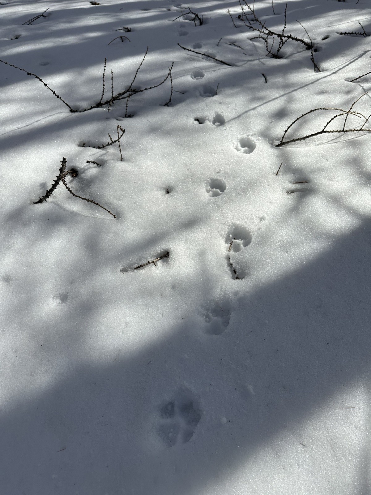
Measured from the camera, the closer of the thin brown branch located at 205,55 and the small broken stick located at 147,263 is the small broken stick.
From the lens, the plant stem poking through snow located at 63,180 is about 1.179 m away.
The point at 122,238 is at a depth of 1.135 m.
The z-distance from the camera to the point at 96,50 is 1.770 m.
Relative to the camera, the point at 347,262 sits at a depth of 1.032 m.
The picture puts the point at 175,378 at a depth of 0.921 m.
